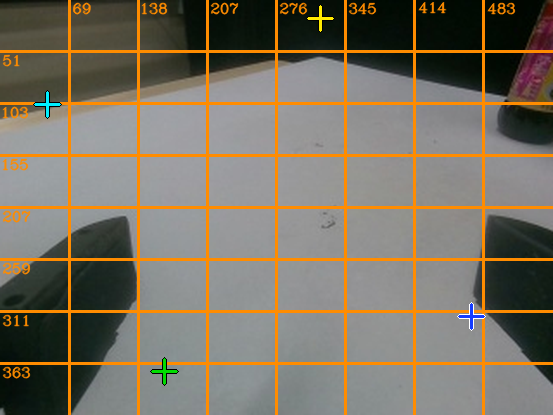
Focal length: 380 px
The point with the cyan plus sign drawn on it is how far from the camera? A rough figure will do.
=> approximately 54 inches
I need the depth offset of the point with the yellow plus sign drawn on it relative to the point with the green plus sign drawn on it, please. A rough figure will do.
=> approximately 32 inches
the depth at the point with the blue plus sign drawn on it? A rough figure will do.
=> approximately 8 inches
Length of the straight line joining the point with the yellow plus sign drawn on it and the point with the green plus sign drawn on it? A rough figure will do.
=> approximately 40 inches
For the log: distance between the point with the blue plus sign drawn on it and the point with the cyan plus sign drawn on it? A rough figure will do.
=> approximately 62 inches
